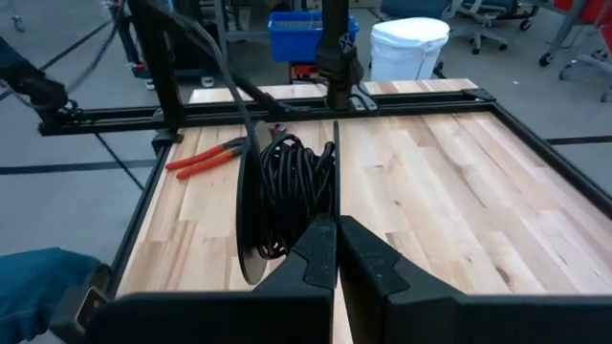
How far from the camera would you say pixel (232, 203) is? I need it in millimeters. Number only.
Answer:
502
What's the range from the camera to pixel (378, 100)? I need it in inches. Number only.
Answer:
29.3
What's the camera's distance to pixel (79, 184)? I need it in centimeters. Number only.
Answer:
163.5
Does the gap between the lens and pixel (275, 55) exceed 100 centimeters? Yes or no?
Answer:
yes
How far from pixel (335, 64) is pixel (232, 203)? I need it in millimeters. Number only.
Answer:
340
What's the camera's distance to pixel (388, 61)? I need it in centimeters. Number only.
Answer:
174.9
